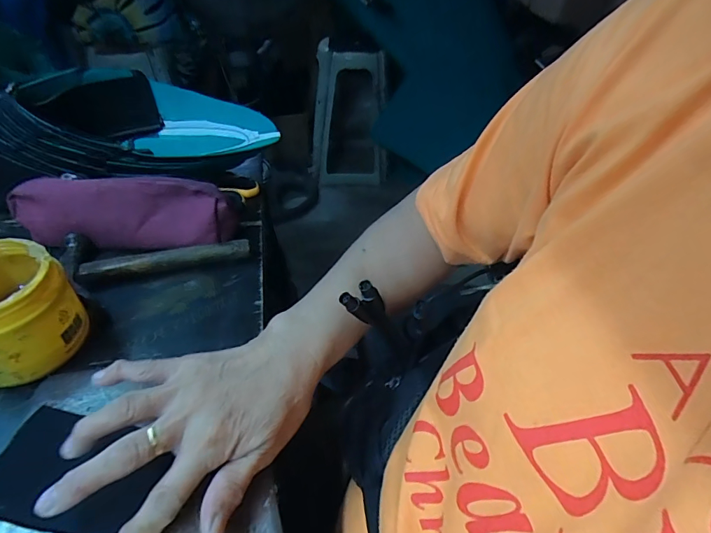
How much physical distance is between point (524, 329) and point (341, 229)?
1.548 metres

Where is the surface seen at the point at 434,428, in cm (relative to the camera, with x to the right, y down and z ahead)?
(4.6, 9.6, 24.9)

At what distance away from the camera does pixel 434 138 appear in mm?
1830

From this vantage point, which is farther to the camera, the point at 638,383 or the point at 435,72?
the point at 435,72

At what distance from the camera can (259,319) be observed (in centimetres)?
40.6

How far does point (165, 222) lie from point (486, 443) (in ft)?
1.237

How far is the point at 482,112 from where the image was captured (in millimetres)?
1842

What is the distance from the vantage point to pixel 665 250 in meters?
0.164

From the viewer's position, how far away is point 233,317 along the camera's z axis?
40.2 cm

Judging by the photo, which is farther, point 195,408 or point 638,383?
point 195,408

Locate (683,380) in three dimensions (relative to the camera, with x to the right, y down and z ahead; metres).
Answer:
(0.115, 0.040, 0.151)

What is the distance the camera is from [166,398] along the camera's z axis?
0.877 ft

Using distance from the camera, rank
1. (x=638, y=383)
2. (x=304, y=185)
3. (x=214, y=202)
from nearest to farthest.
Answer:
(x=638, y=383)
(x=214, y=202)
(x=304, y=185)

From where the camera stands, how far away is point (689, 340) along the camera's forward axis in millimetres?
152

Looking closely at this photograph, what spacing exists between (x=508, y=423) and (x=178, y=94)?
1.896 feet

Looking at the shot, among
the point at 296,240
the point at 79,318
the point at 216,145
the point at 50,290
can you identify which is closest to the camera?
the point at 50,290

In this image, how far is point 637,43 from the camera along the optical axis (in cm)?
19.1

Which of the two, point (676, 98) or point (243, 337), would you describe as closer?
point (676, 98)

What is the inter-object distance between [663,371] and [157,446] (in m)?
0.261

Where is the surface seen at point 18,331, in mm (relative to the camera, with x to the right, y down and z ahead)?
(-245, 47, 297)

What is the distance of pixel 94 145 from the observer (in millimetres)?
439

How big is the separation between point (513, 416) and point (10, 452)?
1.037 feet

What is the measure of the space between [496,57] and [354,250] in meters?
1.709
